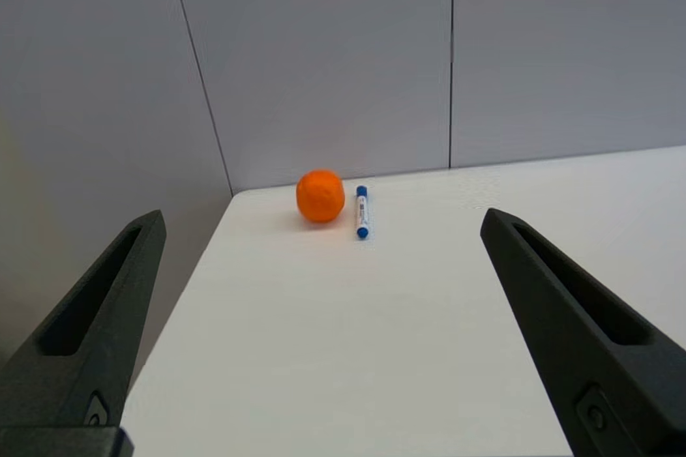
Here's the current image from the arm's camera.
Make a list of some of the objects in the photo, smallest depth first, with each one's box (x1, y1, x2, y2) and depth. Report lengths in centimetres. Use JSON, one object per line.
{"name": "orange ball", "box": [296, 170, 345, 223], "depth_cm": 61.0}
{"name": "blue and white marker", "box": [356, 186, 369, 239], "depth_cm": 63.8}

